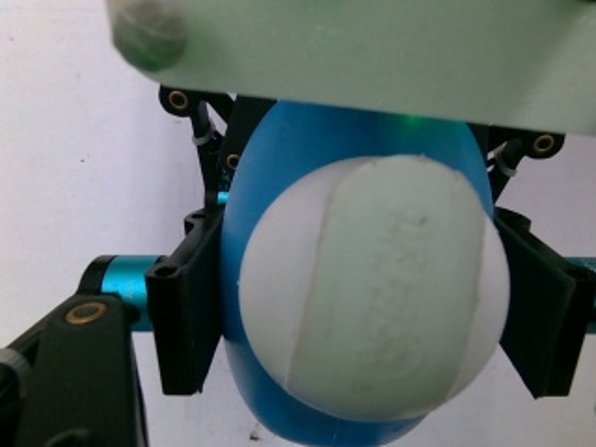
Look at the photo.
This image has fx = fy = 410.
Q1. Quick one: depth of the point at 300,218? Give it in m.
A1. 0.062

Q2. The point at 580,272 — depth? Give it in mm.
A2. 73

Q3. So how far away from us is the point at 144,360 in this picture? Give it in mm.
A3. 289

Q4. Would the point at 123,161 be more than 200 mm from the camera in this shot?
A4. yes

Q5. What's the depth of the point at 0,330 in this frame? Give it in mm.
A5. 294

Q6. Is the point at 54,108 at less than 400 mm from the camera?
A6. yes

